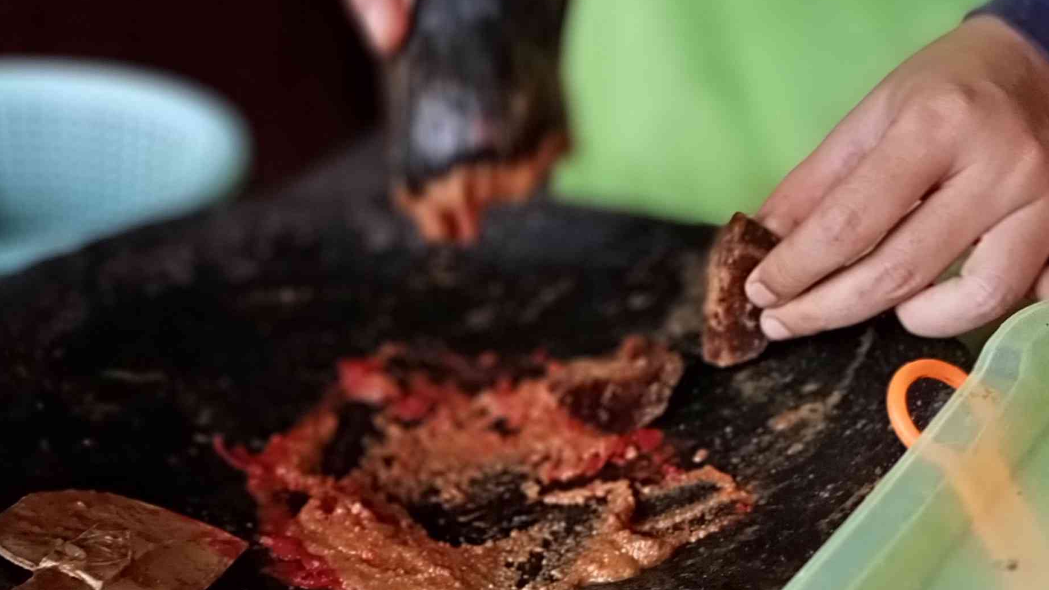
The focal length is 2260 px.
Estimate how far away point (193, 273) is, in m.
0.919
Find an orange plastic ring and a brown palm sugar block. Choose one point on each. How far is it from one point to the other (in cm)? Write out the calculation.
Orange plastic ring: at (904, 390), depth ~ 69.8 cm
Brown palm sugar block: at (730, 294), depth ~ 74.1 cm
Difference in the image plane ~ 5.7 cm
Depth difference = 74.1 - 69.8 = 4.3 cm
Distance = sqrt(difference in the image plane**2 + depth difference**2) = sqrt(5.7**2 + 4.3**2) = 7.1 cm
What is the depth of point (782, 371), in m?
0.791
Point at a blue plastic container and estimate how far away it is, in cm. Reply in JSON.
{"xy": [35, 163], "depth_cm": 138.2}
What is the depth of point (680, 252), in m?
0.919
